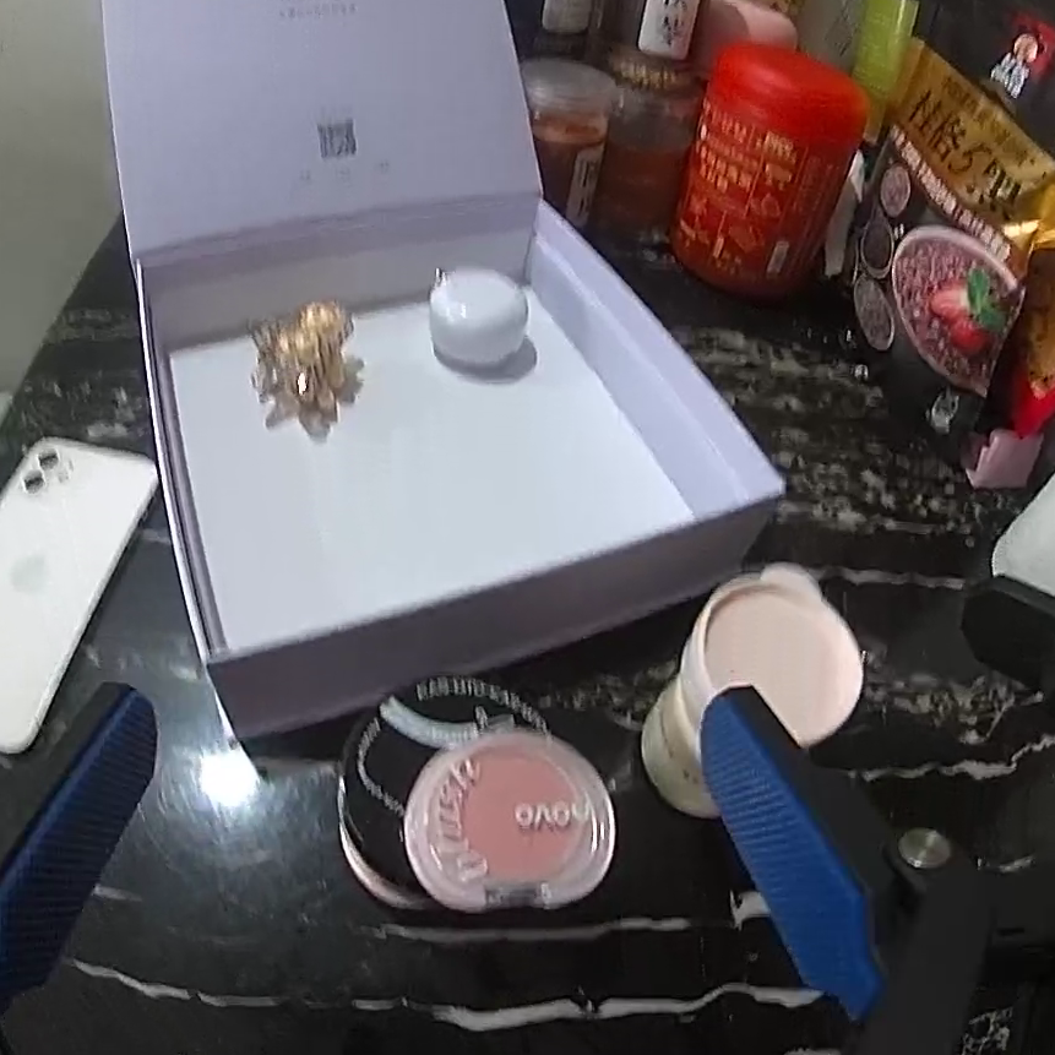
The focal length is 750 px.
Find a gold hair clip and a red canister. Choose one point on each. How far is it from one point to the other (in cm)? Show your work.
Gold hair clip: at (309, 373), depth ≈ 33.7 cm
Red canister: at (778, 135), depth ≈ 36.5 cm
Gap in the image plane ≈ 29.3 cm
Depth gap = 36.5 - 33.7 = 2.8 cm
Distance = sqrt(gap in the image plane^2 + depth gap^2) = sqrt(29.3^2 + 2.8^2) = 29.4 cm
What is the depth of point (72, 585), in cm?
27.9
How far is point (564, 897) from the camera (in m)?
0.171
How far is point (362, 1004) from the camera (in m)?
0.195
